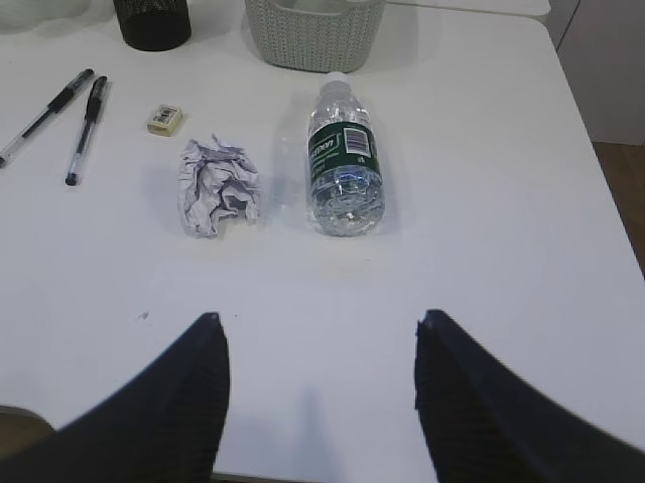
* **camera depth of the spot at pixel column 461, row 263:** 16.1 inches
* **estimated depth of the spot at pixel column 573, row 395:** 13.6 inches
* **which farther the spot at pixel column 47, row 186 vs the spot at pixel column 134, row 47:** the spot at pixel column 134, row 47
